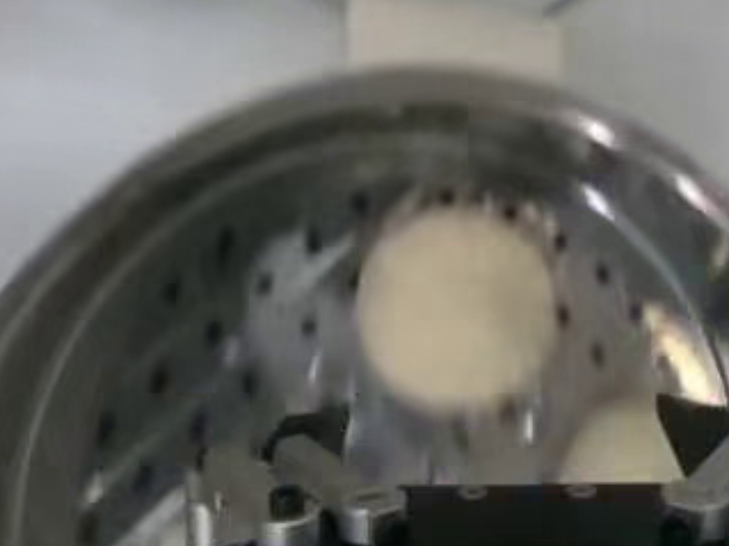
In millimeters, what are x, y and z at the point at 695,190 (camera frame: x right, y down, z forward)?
(113, -28, 243)

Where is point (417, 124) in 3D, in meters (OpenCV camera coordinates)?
(0.020, -0.055, 0.276)

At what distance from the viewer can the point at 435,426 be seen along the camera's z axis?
11.71 inches

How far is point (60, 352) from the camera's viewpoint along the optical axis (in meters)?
0.286

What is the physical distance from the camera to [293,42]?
46.3cm

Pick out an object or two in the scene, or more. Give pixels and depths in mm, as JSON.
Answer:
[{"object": "steamer", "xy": [58, 357], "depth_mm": 286}]

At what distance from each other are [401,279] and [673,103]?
0.294m

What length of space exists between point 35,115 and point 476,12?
11.64 inches

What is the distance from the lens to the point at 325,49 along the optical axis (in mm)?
463

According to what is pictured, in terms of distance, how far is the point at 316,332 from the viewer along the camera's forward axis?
29.7 cm

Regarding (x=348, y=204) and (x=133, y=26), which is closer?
(x=348, y=204)

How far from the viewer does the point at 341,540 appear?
15.6 centimetres

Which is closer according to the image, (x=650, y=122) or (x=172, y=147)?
(x=172, y=147)

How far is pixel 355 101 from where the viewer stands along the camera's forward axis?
0.767 feet

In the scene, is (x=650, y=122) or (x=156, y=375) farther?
(x=650, y=122)

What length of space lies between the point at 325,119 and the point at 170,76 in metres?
0.245

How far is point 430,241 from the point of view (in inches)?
11.14

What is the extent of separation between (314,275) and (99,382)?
0.085 m
